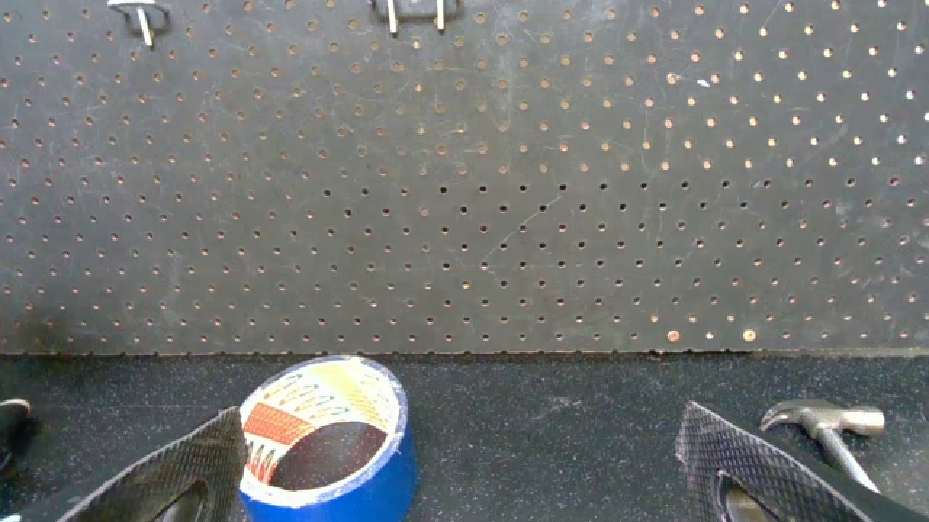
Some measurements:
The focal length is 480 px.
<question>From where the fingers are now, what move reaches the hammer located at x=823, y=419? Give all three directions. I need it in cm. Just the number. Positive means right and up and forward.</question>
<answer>(19.8, -12.5, 12.0)</answer>
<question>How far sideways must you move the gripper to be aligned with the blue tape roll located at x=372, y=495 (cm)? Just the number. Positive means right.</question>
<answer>-4.1</answer>
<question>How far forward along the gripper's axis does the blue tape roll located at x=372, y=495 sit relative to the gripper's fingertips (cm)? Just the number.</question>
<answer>6.1</answer>
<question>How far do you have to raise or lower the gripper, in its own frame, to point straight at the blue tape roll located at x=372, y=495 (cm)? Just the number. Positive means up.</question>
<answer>-11.3</answer>
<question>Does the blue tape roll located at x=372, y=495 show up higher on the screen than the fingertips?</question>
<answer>no</answer>
